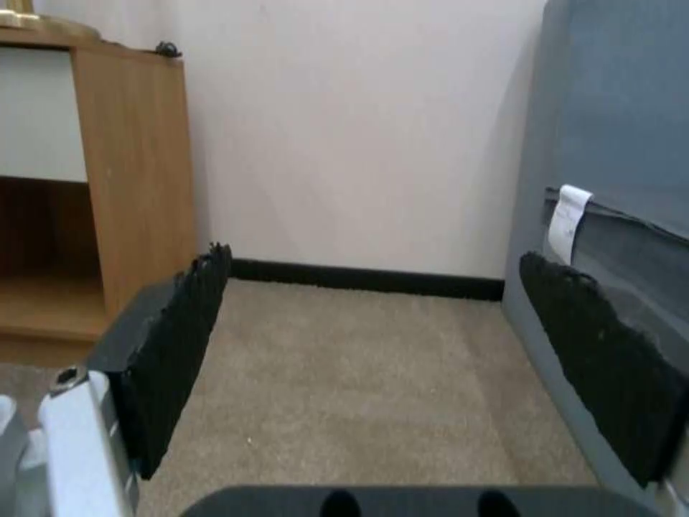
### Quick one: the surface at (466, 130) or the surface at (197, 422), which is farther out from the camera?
the surface at (466, 130)

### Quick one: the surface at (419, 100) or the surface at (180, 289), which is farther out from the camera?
the surface at (419, 100)

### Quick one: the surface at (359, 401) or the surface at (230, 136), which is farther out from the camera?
the surface at (230, 136)

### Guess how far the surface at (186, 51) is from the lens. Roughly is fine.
874 millimetres

